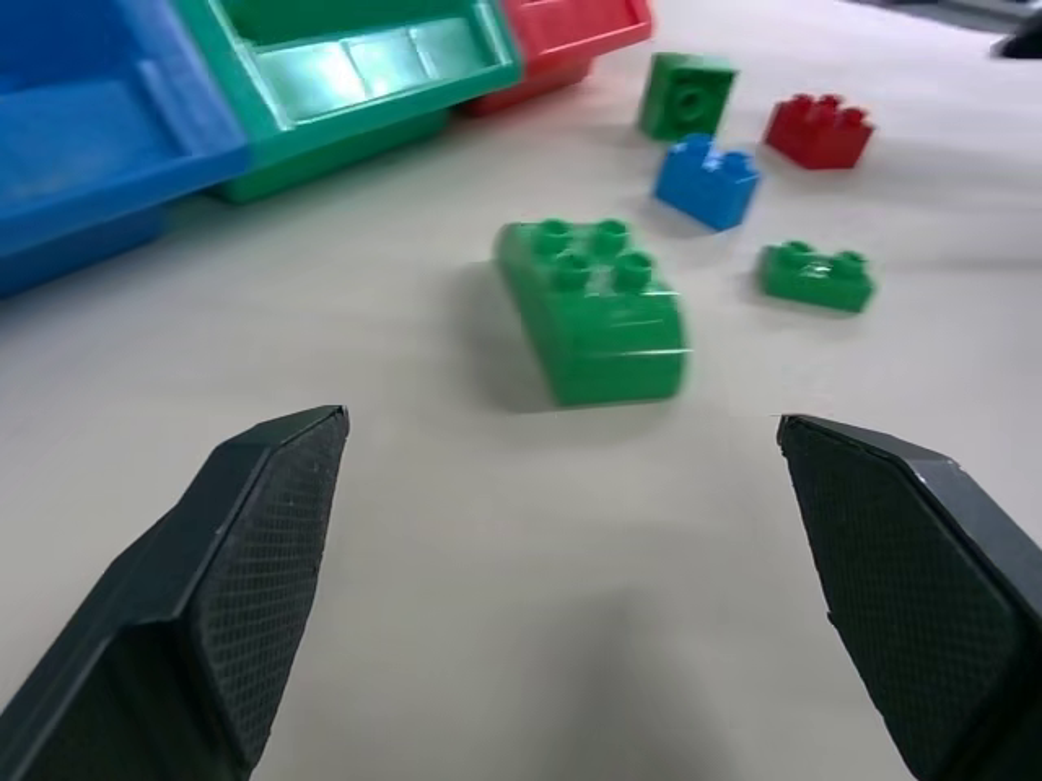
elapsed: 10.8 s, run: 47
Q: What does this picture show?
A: Two black gripper fingers reach over a white surface with green, blue and red toy blocks on it, and blue, green and red bins stand behind them.
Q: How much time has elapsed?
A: 10.8 s
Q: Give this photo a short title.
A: Toy blocks before a gripper
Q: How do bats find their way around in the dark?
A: Many bats make high-pitched calls and listen for the echoes.
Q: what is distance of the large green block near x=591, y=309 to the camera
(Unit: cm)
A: 14.7 cm from the camera.
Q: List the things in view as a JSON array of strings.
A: ["blue bin", "green bin", "red bin", "large green block", "small green block", "green block on its side", "blue block", "red block", "black gripper fingers", "white table"]
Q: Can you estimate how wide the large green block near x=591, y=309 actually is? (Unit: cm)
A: About 3.5 cm across.
